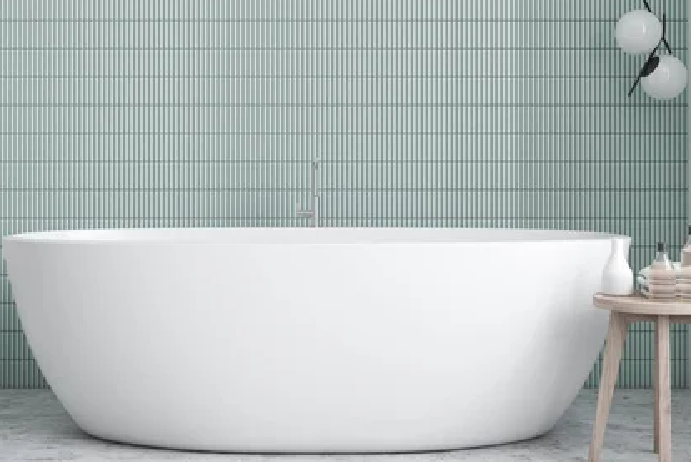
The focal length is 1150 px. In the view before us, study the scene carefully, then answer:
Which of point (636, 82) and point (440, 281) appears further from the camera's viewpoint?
point (636, 82)

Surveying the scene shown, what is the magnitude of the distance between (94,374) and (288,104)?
4.95ft

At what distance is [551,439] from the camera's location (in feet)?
10.8

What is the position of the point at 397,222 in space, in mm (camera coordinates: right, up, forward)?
(190, 31, 4235)

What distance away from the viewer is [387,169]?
4.24 meters

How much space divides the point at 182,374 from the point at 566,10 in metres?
2.13

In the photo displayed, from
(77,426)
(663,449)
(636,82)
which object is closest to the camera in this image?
(663,449)

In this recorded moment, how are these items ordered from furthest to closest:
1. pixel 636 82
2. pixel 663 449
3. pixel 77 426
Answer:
pixel 636 82 → pixel 77 426 → pixel 663 449

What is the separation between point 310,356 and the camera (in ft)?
9.62

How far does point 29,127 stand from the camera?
13.8 feet

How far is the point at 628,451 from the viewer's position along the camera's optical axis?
3.19m

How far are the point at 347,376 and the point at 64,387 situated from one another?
2.70ft

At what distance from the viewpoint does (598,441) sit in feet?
9.79

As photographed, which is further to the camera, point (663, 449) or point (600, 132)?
point (600, 132)

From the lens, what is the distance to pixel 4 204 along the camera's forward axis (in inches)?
165

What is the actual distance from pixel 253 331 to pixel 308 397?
23cm

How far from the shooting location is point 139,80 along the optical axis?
420 centimetres

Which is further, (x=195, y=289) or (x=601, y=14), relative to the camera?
(x=601, y=14)

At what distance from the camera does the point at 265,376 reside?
2.95 meters

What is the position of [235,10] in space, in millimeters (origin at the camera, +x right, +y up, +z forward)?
(-405, 811, 4206)

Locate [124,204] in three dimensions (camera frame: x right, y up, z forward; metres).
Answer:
(-0.82, 0.10, 4.21)

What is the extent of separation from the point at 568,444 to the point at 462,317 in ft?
1.88

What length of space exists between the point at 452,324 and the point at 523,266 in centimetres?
25
